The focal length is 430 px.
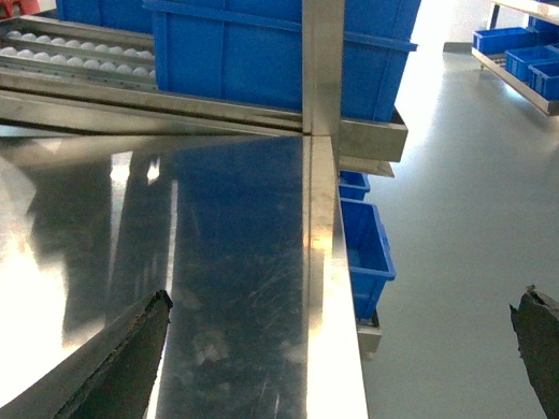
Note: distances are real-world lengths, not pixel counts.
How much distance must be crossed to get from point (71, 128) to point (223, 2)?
34.7 cm

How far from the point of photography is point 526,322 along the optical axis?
9.3cm

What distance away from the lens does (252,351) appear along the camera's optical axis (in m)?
0.35

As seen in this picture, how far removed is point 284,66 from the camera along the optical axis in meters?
0.77

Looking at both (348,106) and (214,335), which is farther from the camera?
(348,106)

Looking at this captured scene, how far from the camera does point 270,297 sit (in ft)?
1.32

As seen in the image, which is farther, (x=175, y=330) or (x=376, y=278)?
(x=376, y=278)

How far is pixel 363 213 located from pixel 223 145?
0.70 metres

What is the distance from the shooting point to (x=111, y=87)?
2.555 feet

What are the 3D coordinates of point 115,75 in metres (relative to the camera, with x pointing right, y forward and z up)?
(-0.351, 0.933, 0.287)

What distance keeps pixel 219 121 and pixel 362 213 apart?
2.181 ft

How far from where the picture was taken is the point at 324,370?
0.33 meters

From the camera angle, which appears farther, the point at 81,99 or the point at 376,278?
the point at 376,278

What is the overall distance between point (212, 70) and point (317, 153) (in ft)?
0.87

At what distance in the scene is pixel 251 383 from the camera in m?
0.32

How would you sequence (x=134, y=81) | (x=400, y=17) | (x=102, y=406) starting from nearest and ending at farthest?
(x=102, y=406) < (x=400, y=17) < (x=134, y=81)

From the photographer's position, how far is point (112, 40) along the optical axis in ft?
3.76

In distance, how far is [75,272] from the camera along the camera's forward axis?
0.44 m

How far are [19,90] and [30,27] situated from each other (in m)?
0.49

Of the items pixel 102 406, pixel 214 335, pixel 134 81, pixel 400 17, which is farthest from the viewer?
pixel 134 81

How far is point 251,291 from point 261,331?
5.3 centimetres

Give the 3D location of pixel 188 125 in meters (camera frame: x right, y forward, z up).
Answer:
(-0.161, 0.767, 0.150)

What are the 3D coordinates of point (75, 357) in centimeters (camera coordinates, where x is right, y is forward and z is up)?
(-3.7, 7.9, -2.7)
